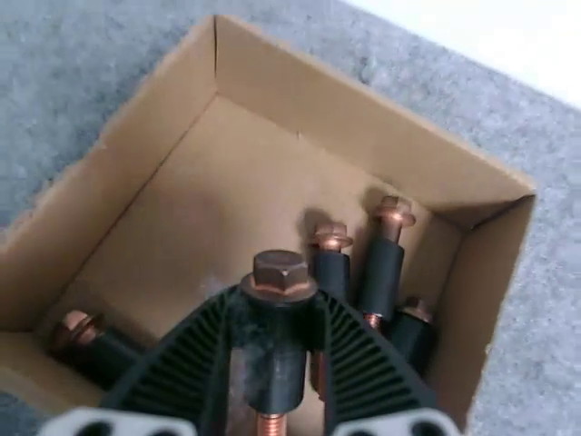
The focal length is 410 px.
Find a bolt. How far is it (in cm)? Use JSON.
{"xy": [331, 238], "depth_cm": 19.8}
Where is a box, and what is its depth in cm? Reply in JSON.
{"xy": [245, 140], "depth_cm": 22.5}
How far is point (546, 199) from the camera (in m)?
0.249
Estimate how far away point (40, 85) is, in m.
0.218
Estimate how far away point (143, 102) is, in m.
0.166
